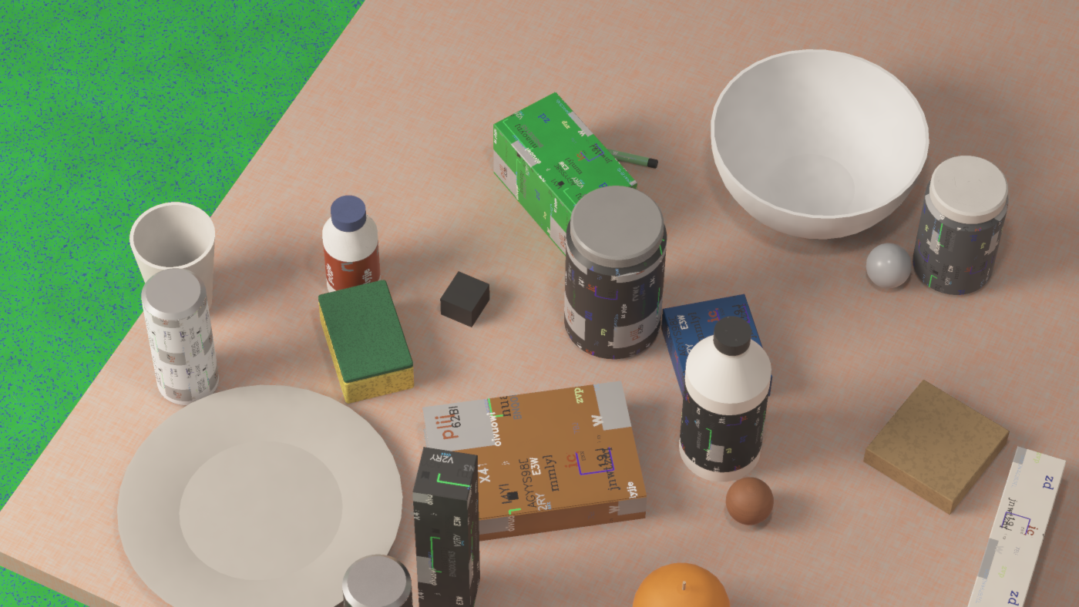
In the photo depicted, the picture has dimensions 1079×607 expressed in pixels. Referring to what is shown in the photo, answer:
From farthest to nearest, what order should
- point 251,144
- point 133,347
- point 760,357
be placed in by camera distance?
1. point 251,144
2. point 133,347
3. point 760,357

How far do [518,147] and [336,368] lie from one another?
0.844ft

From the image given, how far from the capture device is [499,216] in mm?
2509

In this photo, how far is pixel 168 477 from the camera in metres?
2.334

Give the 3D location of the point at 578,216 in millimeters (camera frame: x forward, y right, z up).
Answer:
(2324, 32, 73)

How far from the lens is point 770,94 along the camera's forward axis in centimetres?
253.6

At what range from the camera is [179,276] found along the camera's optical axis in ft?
7.550

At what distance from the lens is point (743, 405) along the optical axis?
2255 millimetres

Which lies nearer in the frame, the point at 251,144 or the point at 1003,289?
the point at 1003,289

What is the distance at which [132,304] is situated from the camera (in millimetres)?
3348

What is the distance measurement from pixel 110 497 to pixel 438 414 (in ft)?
0.926

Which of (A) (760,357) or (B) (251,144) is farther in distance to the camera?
(B) (251,144)

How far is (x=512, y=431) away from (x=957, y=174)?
442 mm

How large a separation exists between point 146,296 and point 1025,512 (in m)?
0.741

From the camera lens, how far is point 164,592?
2.264 m

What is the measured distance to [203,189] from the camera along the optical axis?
3452 millimetres

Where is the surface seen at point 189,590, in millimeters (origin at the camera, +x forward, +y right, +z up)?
(2268, -285, -233)
